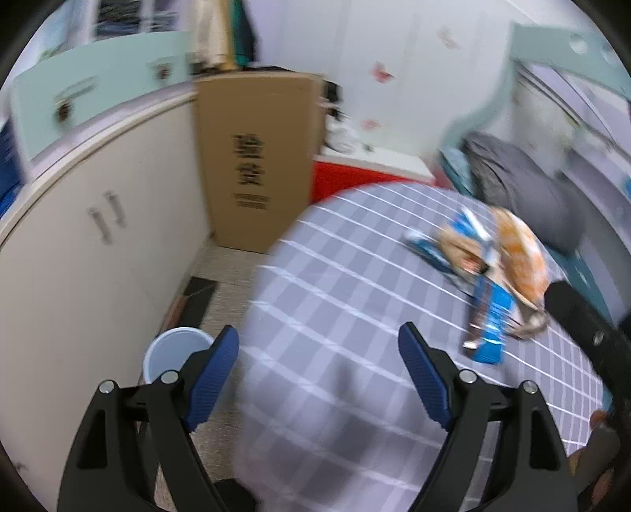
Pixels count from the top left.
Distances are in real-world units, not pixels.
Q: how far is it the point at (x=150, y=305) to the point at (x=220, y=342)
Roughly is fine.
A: They're about 845 mm apart.
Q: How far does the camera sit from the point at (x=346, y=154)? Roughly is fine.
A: Its depth is about 1220 mm.
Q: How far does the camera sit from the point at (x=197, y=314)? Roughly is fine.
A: Close to 917 mm.
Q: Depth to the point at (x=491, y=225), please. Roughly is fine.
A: Roughly 351 mm.
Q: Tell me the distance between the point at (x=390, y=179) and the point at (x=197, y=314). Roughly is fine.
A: Approximately 1151 mm.
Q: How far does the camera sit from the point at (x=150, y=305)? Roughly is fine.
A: I'd estimate 716 mm.
